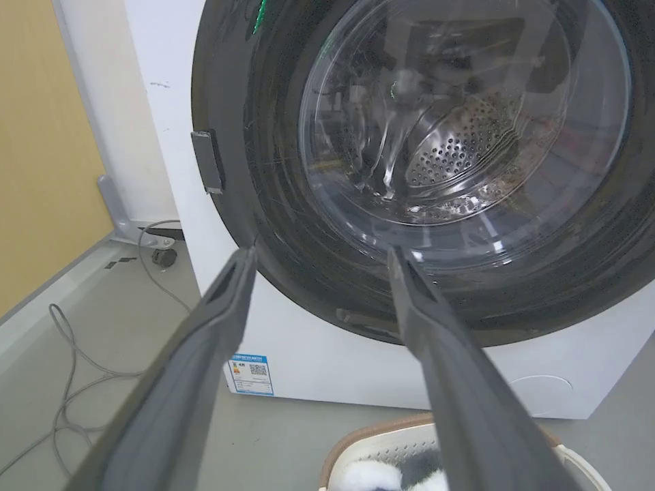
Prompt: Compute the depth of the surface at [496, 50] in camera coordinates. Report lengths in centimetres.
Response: roughly 30.2 centimetres

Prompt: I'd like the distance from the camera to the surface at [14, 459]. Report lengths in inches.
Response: roughly 21.1 inches

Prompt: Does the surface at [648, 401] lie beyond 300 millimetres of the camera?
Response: yes

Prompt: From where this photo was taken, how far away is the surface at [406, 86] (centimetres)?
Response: roughly 33.0 centimetres

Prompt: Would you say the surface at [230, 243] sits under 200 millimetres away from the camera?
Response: no

